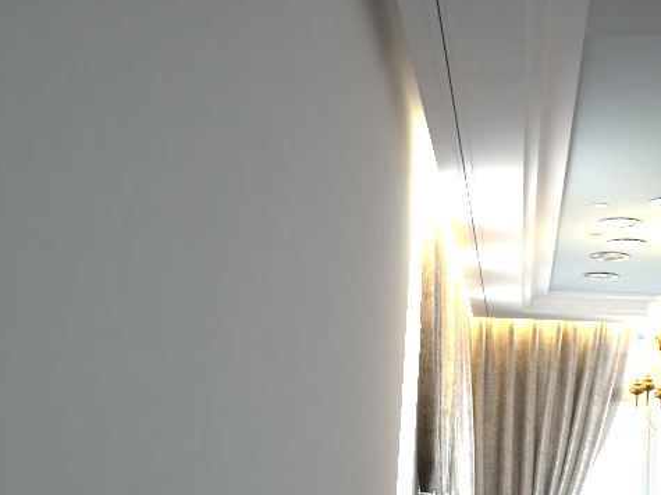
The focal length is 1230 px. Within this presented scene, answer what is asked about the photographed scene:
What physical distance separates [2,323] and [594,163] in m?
9.03

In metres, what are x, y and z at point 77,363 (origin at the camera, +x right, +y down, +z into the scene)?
(-0.57, 0.26, 2.73)

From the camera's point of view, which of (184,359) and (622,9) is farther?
(622,9)

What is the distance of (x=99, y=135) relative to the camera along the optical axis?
112 inches

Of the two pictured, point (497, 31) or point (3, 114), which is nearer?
point (3, 114)

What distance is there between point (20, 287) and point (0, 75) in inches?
16.2

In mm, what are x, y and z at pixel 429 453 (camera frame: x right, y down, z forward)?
(950, 1994, 11930)

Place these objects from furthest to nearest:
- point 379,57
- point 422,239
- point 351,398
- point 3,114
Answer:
point 422,239 → point 379,57 → point 351,398 → point 3,114

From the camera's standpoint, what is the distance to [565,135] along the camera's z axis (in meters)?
9.93

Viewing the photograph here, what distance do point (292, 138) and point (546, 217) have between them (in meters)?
7.81

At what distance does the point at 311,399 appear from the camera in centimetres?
585

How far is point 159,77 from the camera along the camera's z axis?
3.30m

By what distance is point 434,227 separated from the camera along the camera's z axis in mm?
11889

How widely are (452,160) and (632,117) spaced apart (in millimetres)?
1370

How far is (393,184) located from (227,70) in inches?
199

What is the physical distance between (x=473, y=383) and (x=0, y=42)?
16.1m

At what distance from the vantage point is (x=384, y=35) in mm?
8224

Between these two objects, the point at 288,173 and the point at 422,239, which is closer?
the point at 288,173

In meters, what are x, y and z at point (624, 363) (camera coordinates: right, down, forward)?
(4.13, 1.66, 17.88)

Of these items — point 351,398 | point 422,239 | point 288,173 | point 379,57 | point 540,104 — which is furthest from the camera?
point 422,239

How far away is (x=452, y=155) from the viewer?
32.3ft

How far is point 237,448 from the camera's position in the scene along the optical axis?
14.2 feet

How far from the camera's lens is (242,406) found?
14.5 ft
